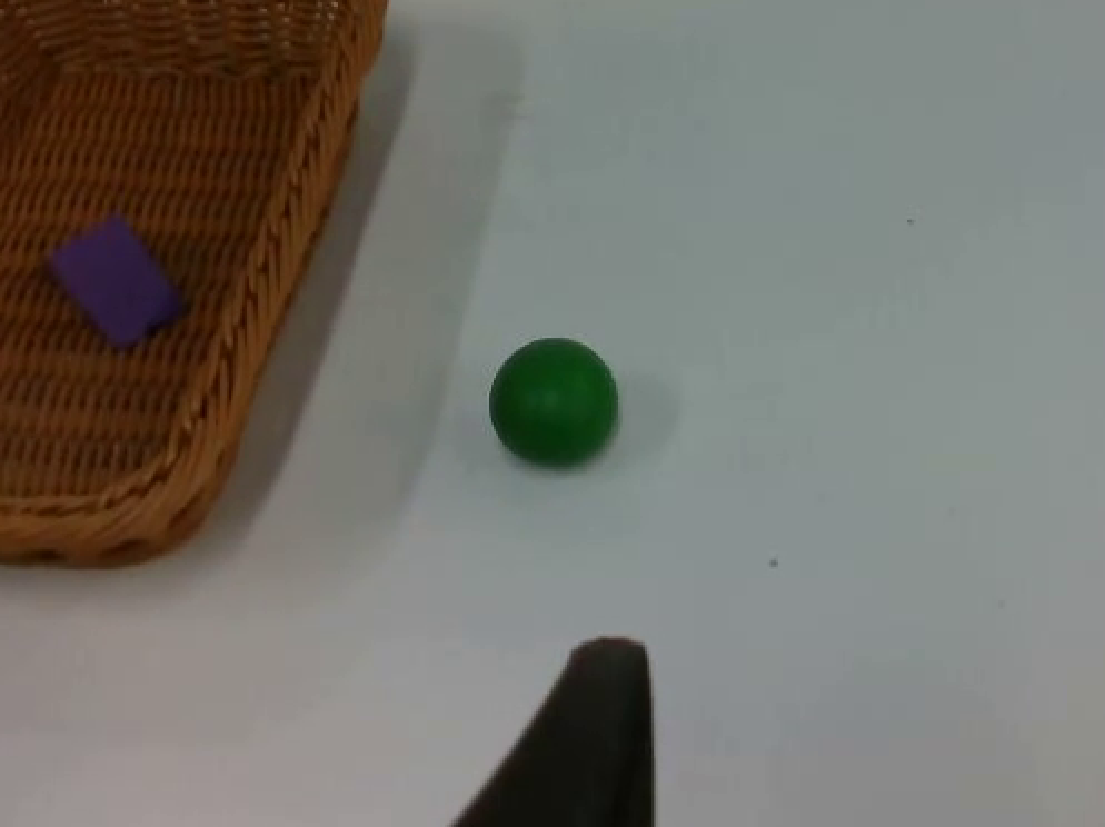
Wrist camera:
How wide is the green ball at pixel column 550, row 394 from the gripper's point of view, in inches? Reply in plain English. The breadth of the green ball at pixel column 550, row 394 is about 1.7 in.
